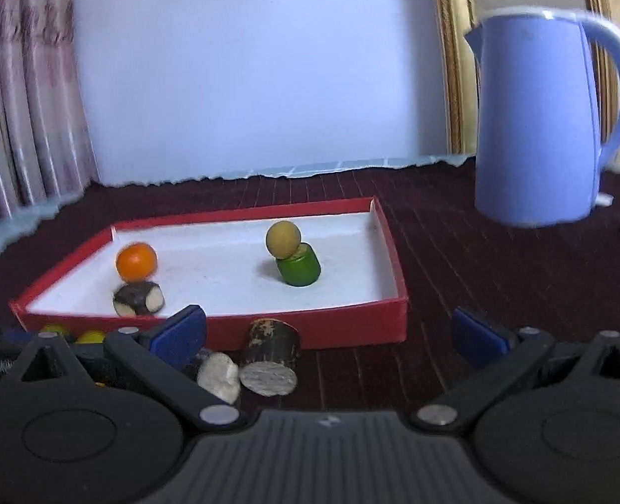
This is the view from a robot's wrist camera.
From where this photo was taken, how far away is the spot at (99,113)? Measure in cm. 110.9
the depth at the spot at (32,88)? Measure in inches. 36.1
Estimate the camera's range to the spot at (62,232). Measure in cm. 52.6
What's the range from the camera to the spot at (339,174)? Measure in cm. 60.7
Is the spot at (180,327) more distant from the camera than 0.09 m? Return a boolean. true
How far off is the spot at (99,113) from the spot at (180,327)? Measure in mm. 1325
